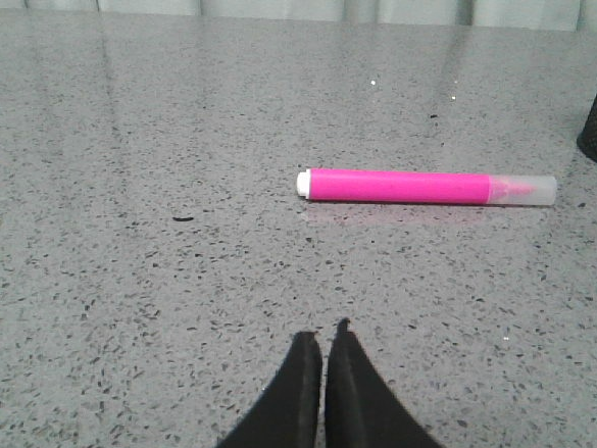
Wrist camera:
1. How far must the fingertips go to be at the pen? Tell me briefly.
Distance from the fingertips to the pen: 0.154 metres.
